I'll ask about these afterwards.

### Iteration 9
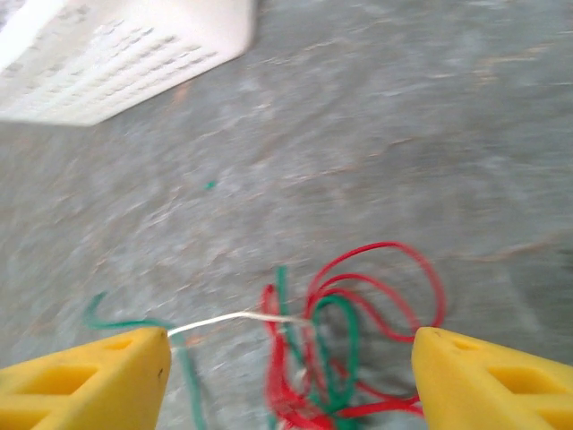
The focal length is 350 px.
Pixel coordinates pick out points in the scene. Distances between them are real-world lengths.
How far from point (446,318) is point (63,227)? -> I'd say 33.7 cm.
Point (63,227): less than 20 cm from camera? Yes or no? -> no
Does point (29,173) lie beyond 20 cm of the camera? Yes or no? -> yes
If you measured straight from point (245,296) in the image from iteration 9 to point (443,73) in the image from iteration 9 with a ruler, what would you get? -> ~14.0 cm

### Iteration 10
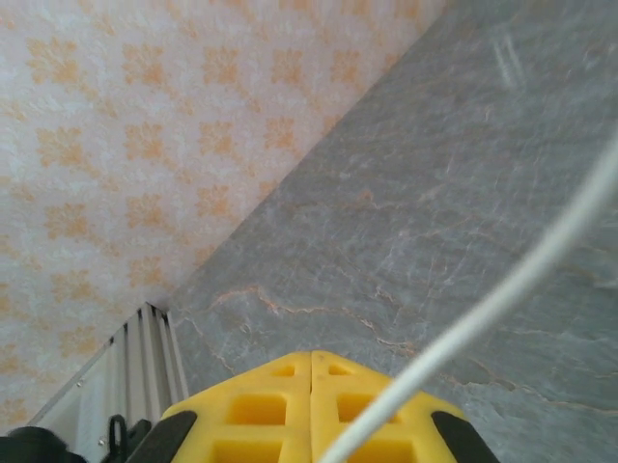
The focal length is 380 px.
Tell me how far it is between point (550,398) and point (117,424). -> The distance is about 36.3 cm.

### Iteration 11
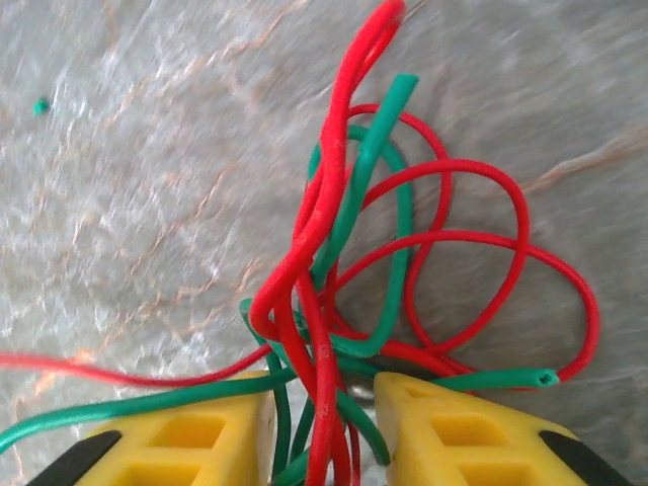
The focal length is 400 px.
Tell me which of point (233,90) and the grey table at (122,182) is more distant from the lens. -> It would be the grey table at (122,182).
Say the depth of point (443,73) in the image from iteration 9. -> Point (443,73) in the image from iteration 9 sits about 14.2 cm away.
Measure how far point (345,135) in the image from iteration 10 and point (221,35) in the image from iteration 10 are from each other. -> roughly 20.4 cm
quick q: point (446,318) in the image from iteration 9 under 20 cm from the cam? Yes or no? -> yes
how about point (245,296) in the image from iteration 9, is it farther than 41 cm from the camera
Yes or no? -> no
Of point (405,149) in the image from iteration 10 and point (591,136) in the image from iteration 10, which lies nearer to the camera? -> Pretty sure it's point (591,136) in the image from iteration 10.
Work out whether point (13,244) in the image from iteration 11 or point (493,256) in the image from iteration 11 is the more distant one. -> I think point (13,244) in the image from iteration 11.
